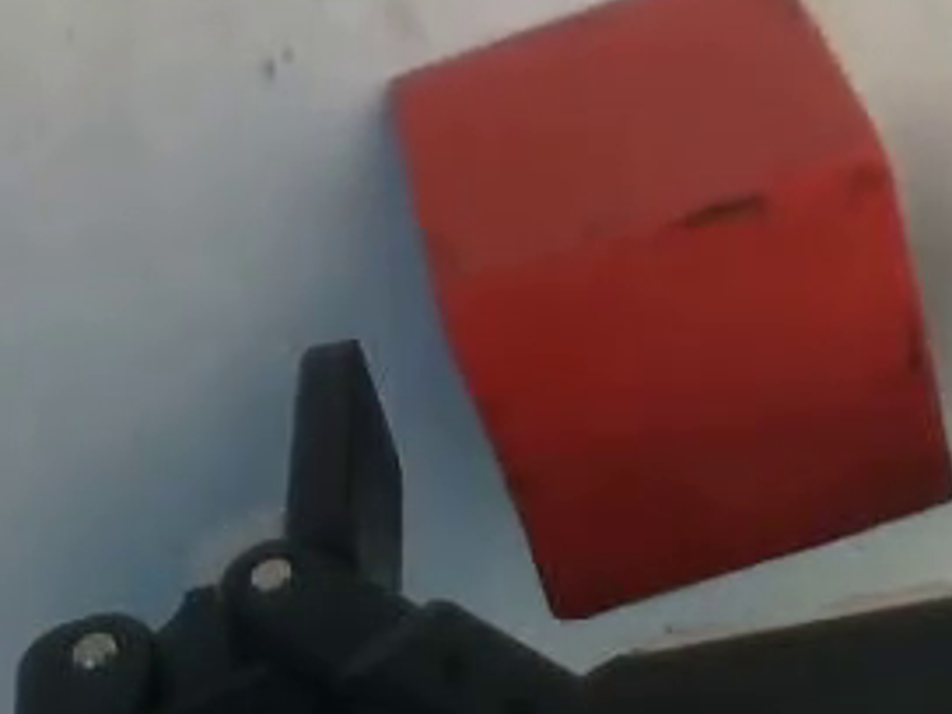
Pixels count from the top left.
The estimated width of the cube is five centimetres.
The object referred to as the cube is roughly seven centimetres long.
